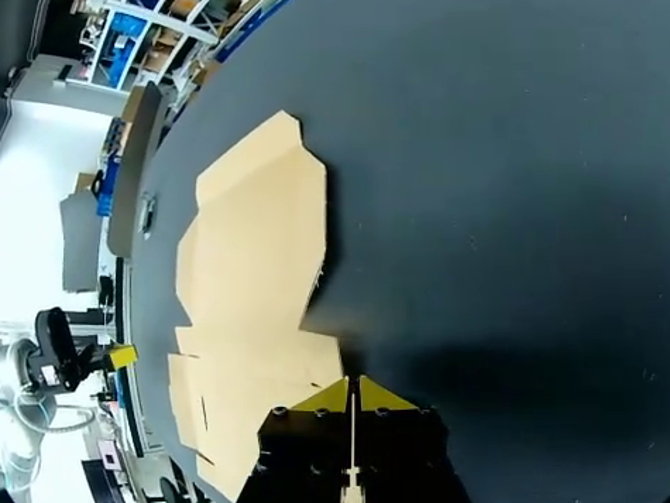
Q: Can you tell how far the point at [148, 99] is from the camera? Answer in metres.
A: 1.701 meters
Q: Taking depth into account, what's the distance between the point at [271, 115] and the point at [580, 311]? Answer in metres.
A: 0.283 meters
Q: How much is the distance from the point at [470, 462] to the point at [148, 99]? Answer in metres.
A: 2.511 meters
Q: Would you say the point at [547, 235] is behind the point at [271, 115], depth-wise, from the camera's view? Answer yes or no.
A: no
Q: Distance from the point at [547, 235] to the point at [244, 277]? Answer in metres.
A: 0.223 meters
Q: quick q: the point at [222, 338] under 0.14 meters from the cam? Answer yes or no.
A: no
